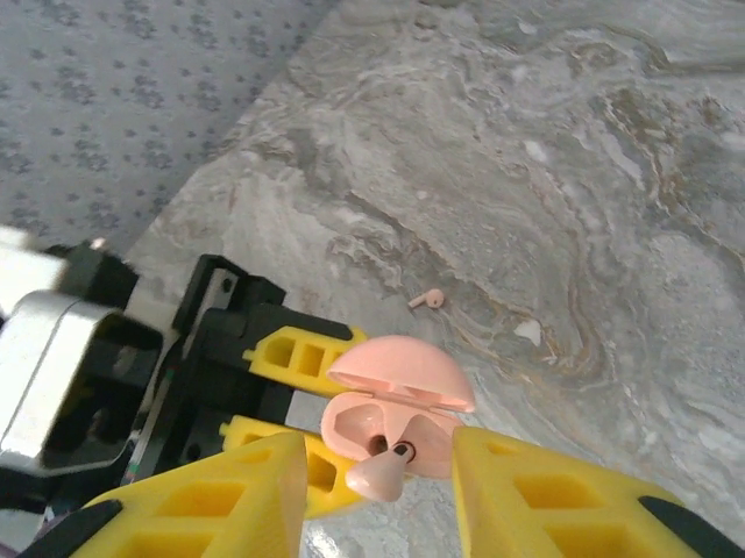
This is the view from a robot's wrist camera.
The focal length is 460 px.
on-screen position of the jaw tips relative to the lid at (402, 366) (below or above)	Below.
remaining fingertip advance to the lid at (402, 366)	4.2 centimeters.
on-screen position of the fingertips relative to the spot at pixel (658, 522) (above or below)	Above.
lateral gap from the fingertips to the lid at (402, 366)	Right 0.7 centimeters.
